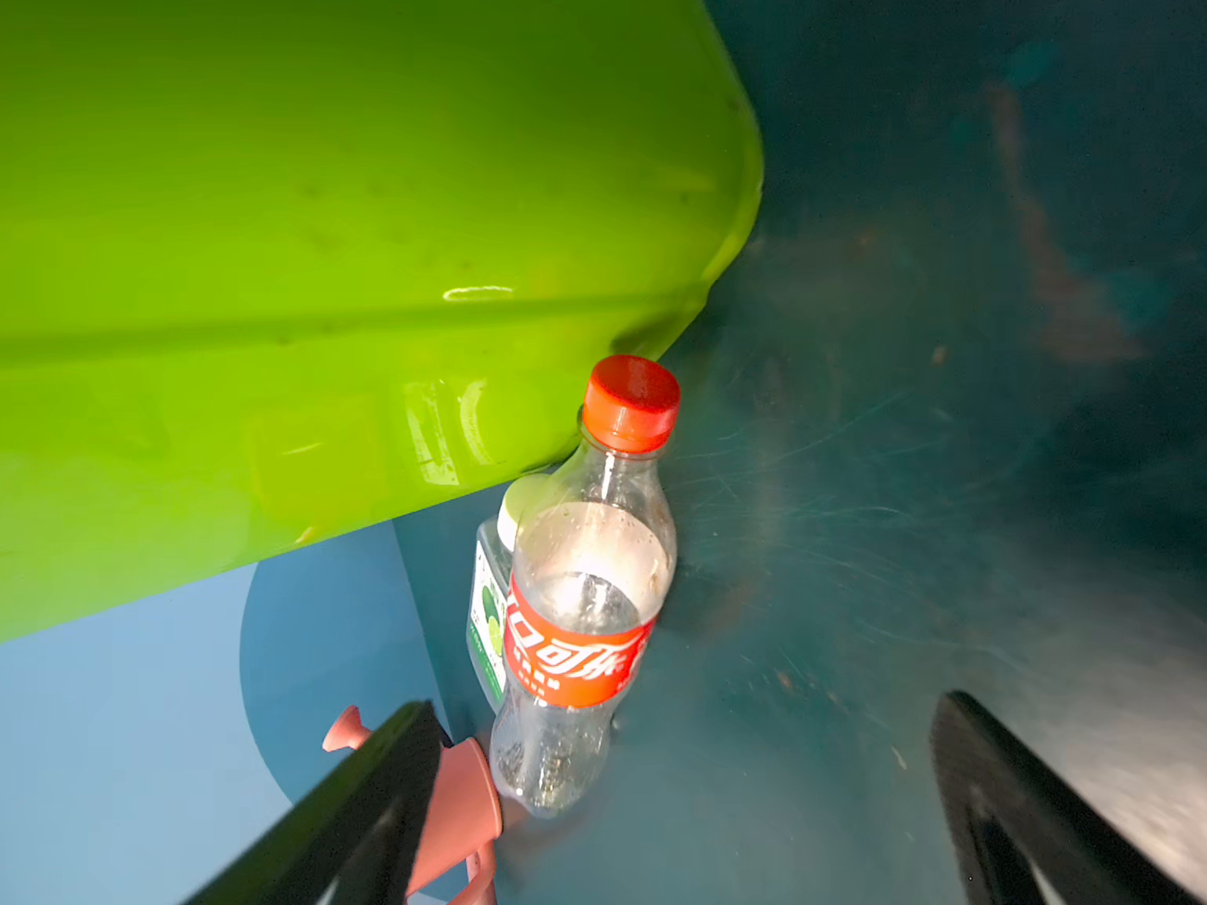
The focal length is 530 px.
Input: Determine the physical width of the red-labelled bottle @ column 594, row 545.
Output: ~5.6 cm
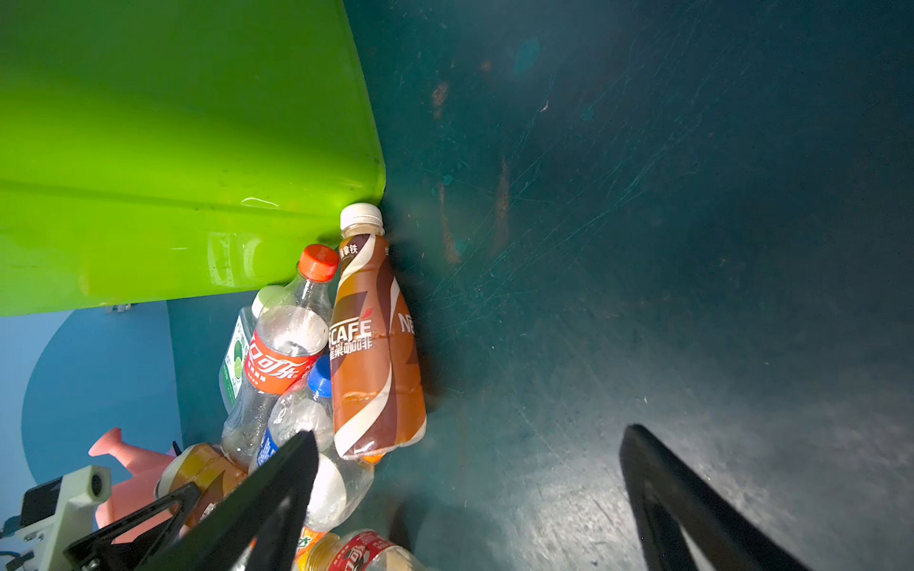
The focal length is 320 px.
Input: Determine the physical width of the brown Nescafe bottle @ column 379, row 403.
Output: ~5.4 cm
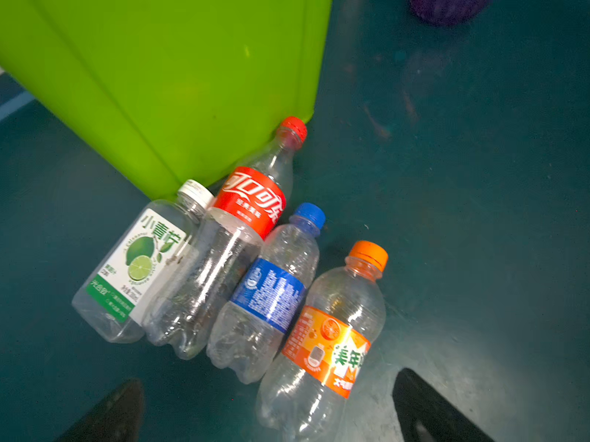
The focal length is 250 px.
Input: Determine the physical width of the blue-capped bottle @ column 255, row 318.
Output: ~5.0 cm
